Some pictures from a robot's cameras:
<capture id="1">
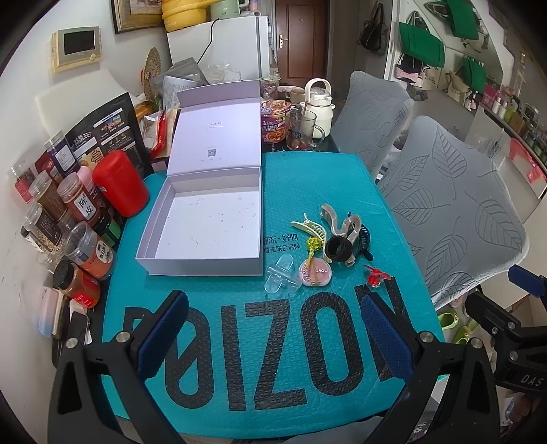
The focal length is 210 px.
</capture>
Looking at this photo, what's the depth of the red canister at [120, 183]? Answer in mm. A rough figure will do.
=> 370 millimetres
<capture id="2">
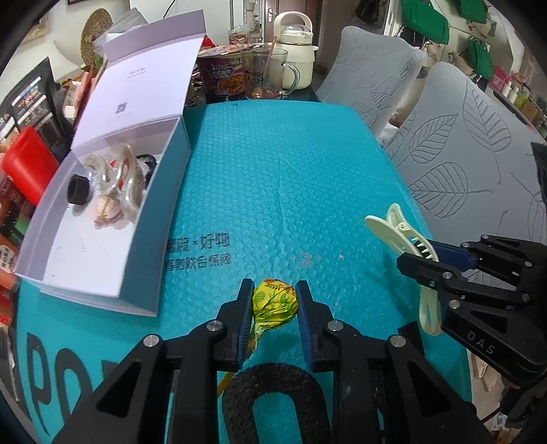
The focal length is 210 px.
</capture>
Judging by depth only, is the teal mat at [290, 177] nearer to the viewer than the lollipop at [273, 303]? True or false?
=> false
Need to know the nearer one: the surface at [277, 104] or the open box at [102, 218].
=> the open box at [102, 218]
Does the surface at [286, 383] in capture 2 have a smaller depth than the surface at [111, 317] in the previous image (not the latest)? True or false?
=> true
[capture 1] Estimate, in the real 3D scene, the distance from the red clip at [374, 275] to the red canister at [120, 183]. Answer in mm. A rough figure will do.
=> 548 millimetres
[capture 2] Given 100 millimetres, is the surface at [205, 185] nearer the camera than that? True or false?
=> false
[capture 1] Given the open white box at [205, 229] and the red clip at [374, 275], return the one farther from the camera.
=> the open white box
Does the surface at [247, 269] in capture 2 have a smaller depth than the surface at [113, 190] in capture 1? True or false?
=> true
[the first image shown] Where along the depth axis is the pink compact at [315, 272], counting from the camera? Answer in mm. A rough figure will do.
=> 336 millimetres
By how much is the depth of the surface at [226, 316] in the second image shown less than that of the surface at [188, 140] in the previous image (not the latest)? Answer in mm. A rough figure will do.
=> 360 millimetres
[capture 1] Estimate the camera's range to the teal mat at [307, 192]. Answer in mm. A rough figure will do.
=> 459 millimetres
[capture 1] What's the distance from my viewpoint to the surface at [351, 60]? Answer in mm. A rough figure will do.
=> 2089 millimetres
